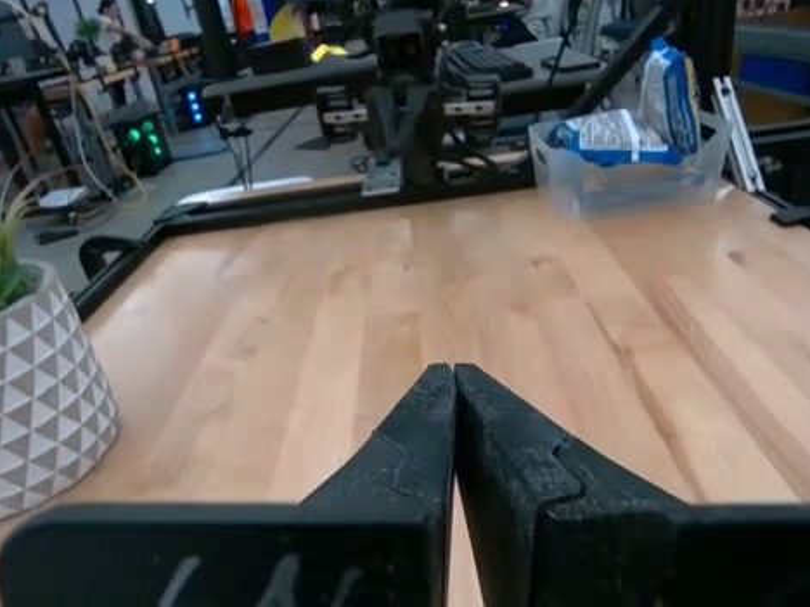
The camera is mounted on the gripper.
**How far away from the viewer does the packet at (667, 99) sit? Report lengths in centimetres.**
58.2 cm.

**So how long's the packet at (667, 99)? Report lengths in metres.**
0.110 m.

